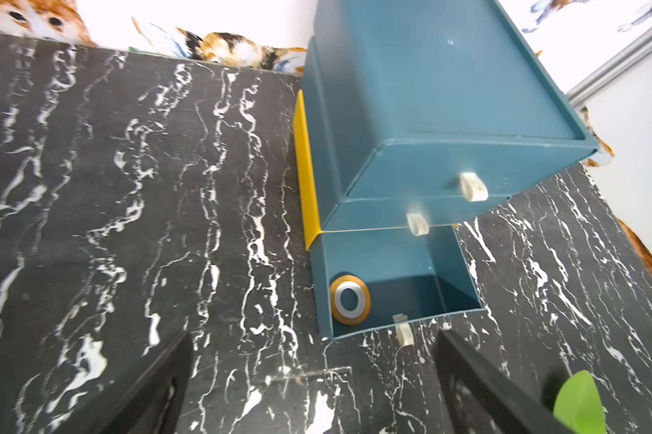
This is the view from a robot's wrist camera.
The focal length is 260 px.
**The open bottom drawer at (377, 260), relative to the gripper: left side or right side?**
right

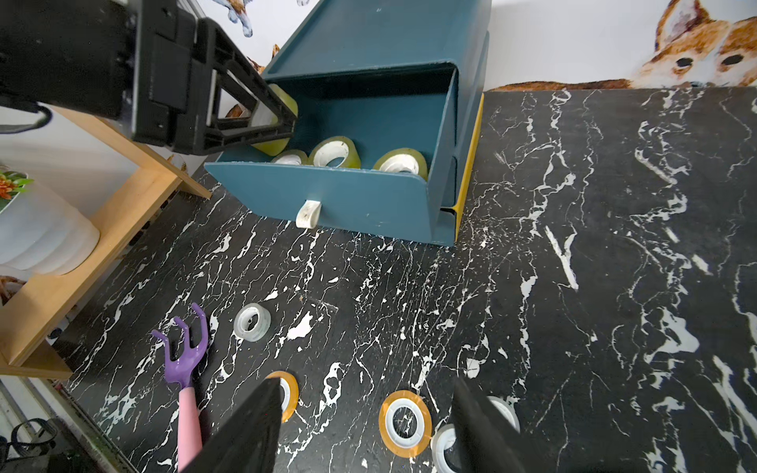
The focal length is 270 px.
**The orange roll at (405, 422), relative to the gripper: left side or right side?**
right

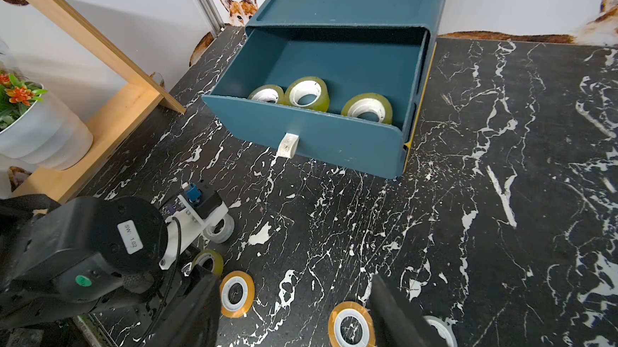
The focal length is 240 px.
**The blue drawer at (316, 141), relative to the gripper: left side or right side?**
right

